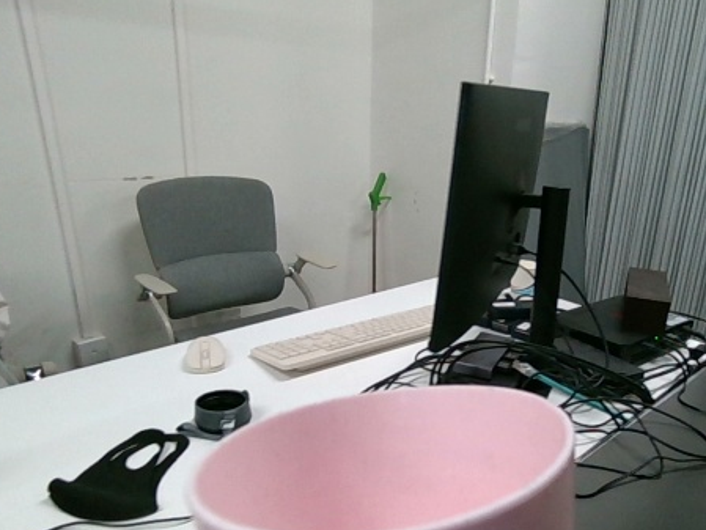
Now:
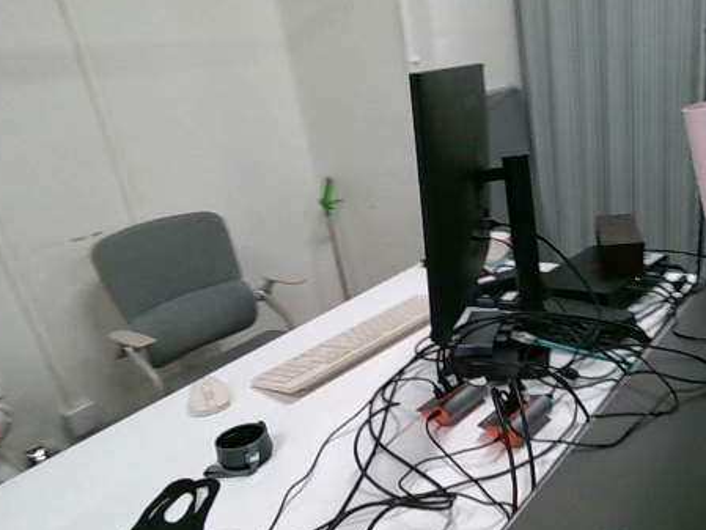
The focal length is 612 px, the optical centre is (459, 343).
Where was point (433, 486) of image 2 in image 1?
hidden
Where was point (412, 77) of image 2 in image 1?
[464, 86]
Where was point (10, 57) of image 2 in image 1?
out of view
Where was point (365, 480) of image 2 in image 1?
hidden
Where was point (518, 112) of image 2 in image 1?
[582, 150]
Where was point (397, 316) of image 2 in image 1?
[409, 321]
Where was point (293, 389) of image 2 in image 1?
[287, 367]
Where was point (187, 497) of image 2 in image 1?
[154, 448]
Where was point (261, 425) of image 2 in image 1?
[245, 395]
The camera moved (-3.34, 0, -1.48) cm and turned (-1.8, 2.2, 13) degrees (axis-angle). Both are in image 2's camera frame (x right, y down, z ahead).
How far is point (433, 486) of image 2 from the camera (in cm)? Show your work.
Match in image 1: hidden, so can't triangulate
Depth by eye ≈ 74.8 cm
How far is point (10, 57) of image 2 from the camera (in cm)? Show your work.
Match in image 1: out of view, so can't triangulate
Depth by eye ≈ 169.2 cm
